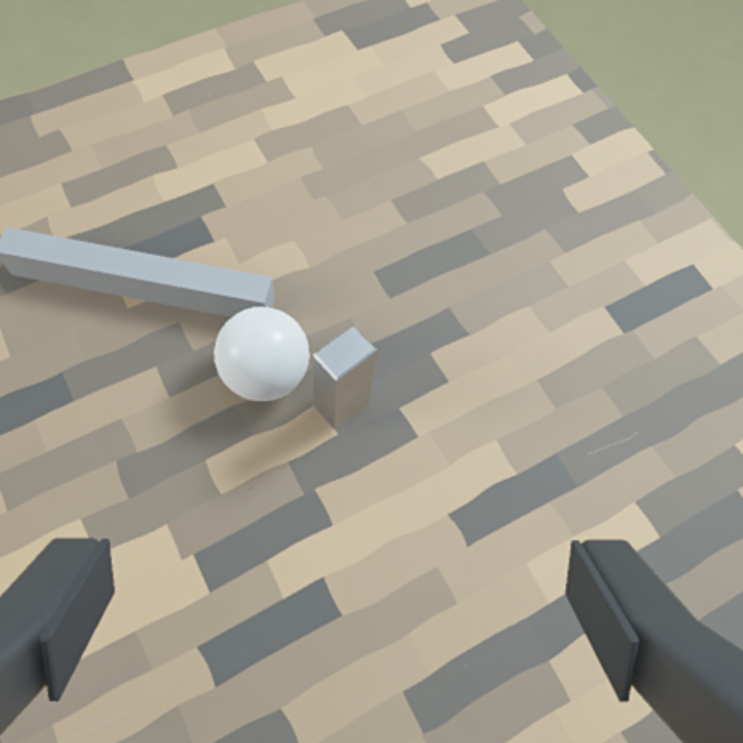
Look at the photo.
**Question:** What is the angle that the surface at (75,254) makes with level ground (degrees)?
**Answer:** 0 deg

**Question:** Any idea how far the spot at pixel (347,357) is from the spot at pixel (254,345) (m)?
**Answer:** 0.041 metres

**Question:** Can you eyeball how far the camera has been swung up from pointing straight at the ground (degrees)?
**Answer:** 25 deg

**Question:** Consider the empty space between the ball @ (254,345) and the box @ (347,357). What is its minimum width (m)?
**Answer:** 0.008 metres

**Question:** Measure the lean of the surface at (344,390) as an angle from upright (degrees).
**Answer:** 0 deg

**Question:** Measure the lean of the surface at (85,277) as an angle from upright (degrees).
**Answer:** 1 deg

